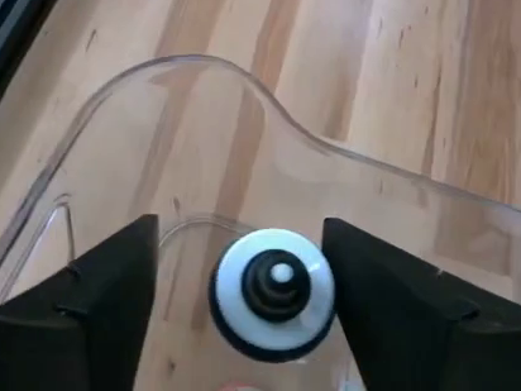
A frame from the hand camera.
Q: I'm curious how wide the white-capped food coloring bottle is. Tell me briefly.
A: About 0.029 meters.
